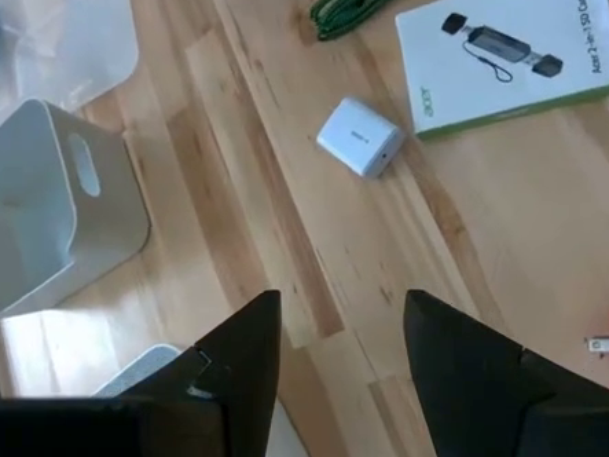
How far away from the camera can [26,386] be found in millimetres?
462

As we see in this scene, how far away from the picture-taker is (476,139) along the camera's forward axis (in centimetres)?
28.4

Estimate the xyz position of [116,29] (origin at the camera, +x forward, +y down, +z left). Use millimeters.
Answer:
(443, -196, 186)

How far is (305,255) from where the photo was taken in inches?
13.08

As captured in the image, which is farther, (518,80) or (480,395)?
(518,80)

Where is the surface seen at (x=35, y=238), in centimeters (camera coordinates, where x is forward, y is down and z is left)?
(46.6, 1.1, 28.2)

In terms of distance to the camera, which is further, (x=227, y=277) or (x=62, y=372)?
(x=62, y=372)

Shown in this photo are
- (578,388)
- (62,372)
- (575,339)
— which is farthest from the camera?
(62,372)

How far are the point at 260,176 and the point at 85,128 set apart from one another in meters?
0.160

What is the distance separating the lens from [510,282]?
10.59 inches

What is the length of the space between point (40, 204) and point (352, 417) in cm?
37.9

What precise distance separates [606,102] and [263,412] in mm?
273

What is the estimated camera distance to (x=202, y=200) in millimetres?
378

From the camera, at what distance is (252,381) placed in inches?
2.73

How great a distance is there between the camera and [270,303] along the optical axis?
9.6cm

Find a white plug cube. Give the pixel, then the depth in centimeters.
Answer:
(362, 134), 29.0 centimeters

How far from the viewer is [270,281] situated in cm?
34.4

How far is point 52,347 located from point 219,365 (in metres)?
0.464
